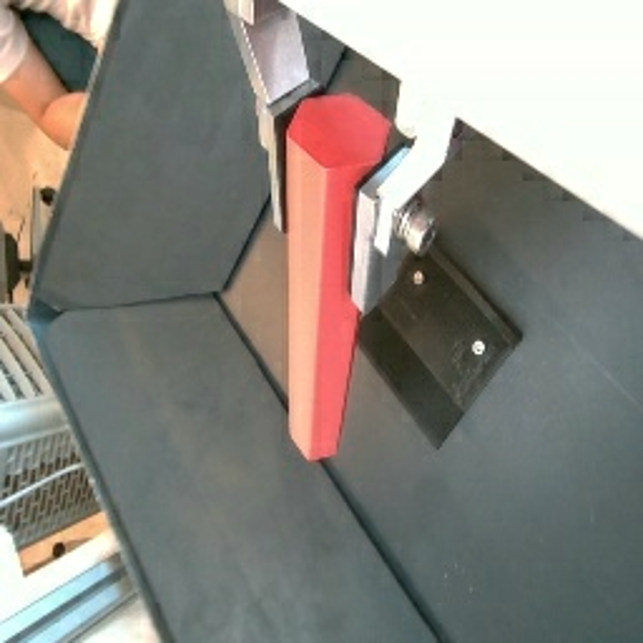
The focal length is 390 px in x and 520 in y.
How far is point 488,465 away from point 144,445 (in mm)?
369

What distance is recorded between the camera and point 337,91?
437mm

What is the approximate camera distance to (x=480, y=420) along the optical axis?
0.374 m

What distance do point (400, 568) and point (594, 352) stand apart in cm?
24.7

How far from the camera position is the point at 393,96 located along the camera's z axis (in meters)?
0.406

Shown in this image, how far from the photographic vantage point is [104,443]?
446 millimetres

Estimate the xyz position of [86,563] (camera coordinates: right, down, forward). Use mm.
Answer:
(-259, 207, 442)

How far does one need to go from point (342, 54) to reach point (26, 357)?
59.6 centimetres

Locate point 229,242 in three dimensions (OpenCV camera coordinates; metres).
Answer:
(-0.107, -0.075, 0.498)

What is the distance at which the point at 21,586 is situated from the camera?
0.401 m

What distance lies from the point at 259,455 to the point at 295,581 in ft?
0.352

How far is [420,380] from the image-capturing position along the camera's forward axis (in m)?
0.385

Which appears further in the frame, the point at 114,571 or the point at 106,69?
the point at 114,571

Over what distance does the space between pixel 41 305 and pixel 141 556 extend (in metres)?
0.280

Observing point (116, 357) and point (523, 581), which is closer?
point (523, 581)

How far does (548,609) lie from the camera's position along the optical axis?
35.0 centimetres

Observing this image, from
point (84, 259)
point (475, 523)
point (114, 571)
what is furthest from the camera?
point (84, 259)

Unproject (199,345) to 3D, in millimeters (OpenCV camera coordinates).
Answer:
(-147, 23, 503)

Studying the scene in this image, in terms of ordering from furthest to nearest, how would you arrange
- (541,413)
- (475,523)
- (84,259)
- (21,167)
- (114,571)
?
(21,167)
(84,259)
(114,571)
(475,523)
(541,413)

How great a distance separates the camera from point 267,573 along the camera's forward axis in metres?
0.406

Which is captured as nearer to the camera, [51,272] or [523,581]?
[523,581]

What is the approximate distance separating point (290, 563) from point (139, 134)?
39.1cm

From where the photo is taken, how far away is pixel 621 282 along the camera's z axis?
1.043 ft
